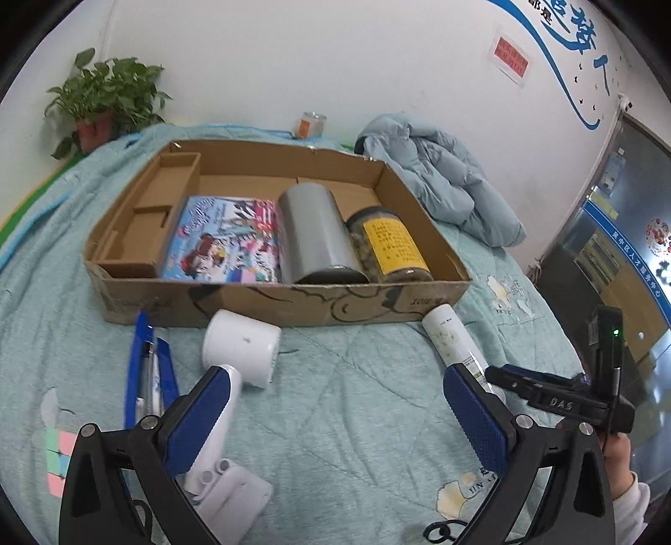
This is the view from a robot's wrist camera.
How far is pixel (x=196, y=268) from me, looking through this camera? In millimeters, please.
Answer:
Estimated at 240 mm.
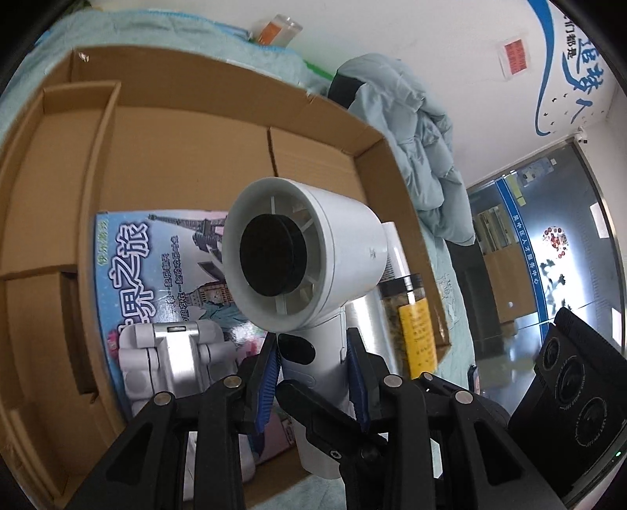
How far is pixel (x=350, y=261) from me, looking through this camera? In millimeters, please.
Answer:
Estimated at 90 mm.
